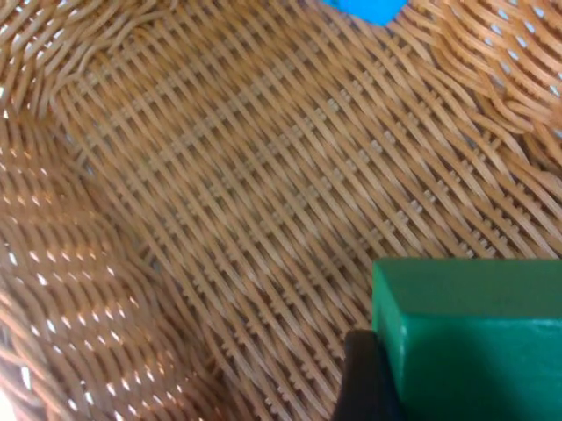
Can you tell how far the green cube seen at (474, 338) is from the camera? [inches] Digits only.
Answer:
3.5
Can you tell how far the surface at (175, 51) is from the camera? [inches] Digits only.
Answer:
8.6
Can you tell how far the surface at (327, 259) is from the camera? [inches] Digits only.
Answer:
7.3
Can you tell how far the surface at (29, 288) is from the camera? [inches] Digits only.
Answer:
6.1
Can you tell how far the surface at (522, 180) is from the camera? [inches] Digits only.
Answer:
7.0
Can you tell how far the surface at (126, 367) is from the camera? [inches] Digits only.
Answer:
6.3
